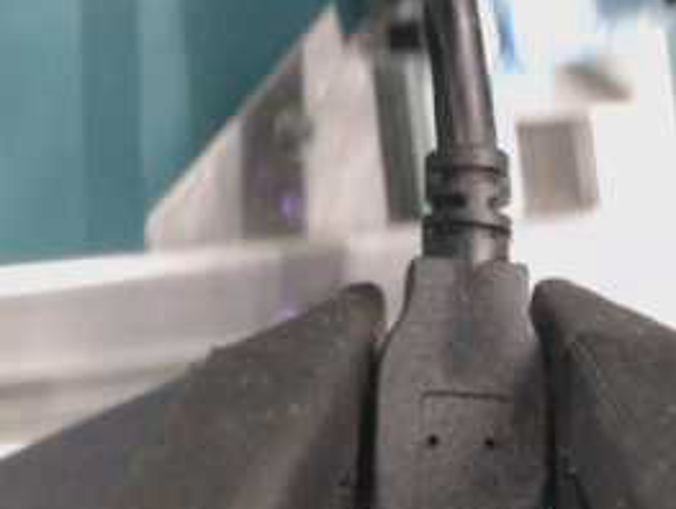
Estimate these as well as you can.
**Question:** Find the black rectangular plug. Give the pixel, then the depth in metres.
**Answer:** (458, 438), 0.130 m

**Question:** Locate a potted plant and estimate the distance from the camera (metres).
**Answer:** I can't find the potted plant in this picture.

